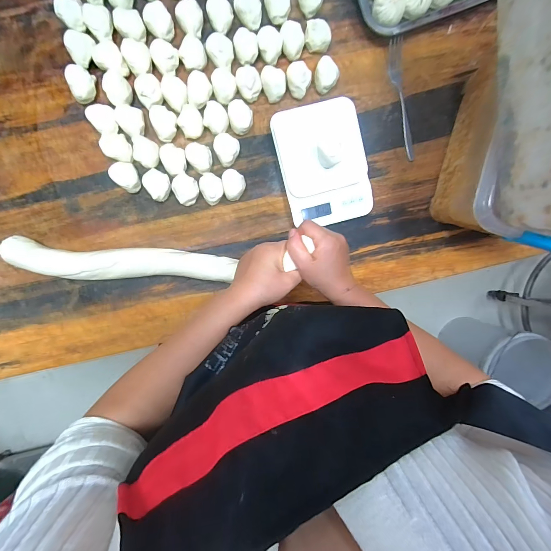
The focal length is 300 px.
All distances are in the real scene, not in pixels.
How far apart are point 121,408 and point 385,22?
0.677 m

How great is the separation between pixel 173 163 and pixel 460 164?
0.484 m

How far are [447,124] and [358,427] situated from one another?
58.7 centimetres

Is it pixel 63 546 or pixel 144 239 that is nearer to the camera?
pixel 63 546

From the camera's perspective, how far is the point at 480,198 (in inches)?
15.95

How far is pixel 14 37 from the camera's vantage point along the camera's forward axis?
482 mm

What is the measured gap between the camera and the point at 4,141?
0.499 metres

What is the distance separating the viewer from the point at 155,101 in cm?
48.7

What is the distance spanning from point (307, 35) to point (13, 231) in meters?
0.607

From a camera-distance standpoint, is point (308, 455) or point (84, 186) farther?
point (84, 186)

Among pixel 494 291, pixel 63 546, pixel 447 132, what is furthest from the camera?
pixel 494 291

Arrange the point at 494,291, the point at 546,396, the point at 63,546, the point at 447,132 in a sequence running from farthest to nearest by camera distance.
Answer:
the point at 494,291 > the point at 546,396 > the point at 447,132 > the point at 63,546

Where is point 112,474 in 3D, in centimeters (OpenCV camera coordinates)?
(-12.6, 15.3, 22.9)

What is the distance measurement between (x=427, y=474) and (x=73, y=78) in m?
0.671

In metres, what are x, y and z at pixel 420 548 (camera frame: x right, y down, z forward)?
(0.070, 0.131, 0.143)

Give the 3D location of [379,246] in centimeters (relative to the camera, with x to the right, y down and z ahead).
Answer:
(20.1, -5.7, 57.3)

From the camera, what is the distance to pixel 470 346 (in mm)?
1333

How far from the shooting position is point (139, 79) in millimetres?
481

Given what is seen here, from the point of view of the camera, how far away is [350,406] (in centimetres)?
21.4

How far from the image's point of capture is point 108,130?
0.487m

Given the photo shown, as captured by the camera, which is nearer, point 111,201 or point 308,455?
point 308,455

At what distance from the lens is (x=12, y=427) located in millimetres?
1445

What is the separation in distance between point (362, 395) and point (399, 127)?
1.681 ft
